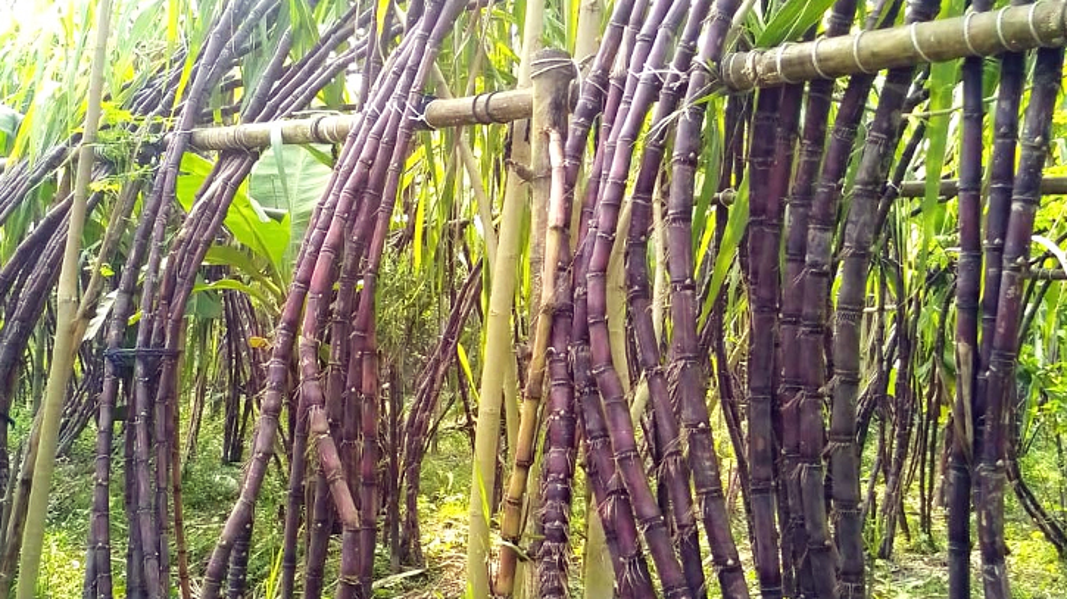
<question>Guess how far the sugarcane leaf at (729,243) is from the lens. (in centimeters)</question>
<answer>194.9 centimeters</answer>
